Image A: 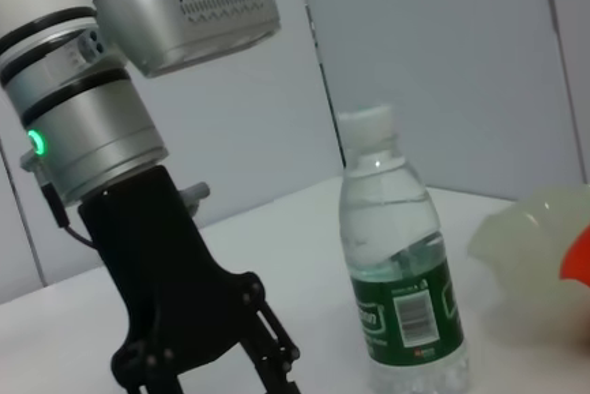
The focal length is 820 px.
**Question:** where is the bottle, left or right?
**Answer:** right

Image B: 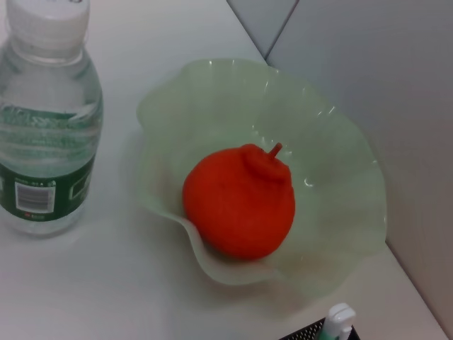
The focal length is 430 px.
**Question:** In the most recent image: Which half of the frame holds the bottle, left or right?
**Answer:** left

